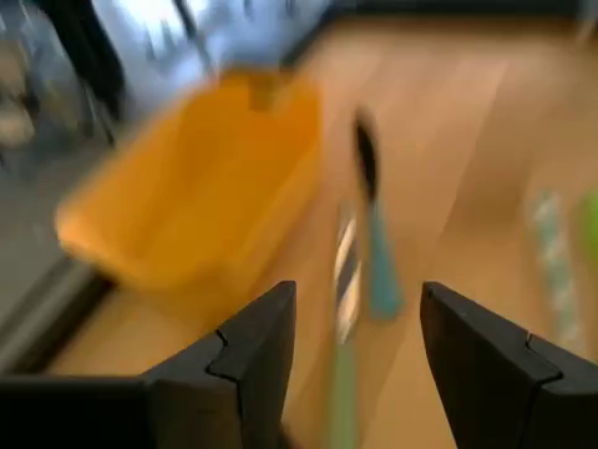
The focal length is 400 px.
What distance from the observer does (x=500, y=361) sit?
65 mm

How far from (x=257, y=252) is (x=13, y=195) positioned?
2.26 m

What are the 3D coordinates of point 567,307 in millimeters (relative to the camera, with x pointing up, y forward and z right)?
(-52, 244, 170)

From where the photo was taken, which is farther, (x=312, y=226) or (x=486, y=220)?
(x=312, y=226)

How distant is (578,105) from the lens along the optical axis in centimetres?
35.1

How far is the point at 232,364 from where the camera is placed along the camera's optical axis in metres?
0.06

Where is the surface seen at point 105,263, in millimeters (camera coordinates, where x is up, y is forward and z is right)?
(-26, 272, -128)

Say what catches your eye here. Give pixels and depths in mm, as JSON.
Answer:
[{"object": "teal-handled spatula", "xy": [378, 270], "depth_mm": 299}]

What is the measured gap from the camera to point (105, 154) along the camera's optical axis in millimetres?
2087

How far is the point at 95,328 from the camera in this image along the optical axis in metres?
0.33

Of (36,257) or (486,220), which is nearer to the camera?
(486,220)

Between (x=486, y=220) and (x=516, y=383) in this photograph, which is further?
(x=486, y=220)

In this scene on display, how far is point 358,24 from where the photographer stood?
552 millimetres

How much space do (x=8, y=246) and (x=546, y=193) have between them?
2102 mm

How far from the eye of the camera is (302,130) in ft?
1.20

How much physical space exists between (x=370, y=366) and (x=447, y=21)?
444 millimetres

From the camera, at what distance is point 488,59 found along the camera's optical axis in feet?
1.41

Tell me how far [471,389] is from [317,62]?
49.9 centimetres
